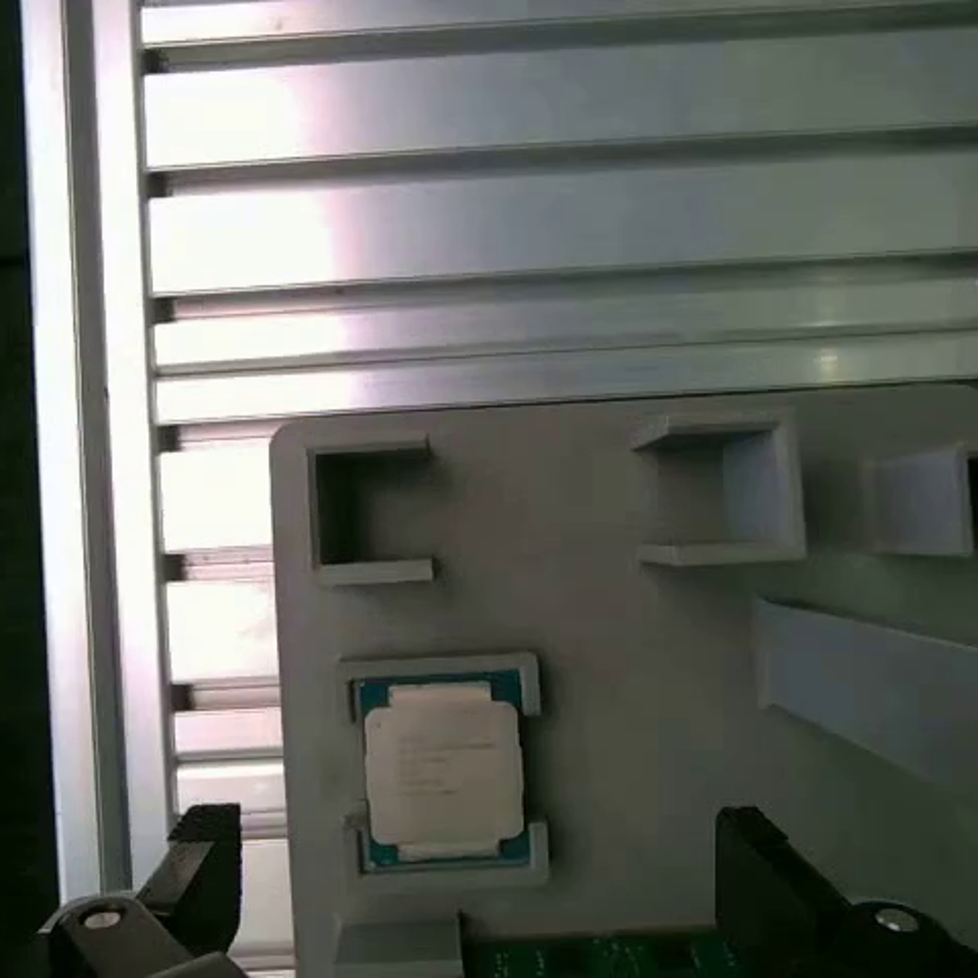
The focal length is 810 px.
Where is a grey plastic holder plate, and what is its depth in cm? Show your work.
Pixel: (532, 504)
Edge pixels: (638, 402), (662, 925)
Span in pixels = √((662 − 638)² + (925 − 402)²) = 524 px
Real span ≈ 16.1 cm
Depth = focal length × real span / span in pixels = 810 × 16.1 / 524 = 24.9 cm
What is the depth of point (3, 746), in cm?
107.8
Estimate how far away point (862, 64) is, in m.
0.260
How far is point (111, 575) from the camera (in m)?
0.259
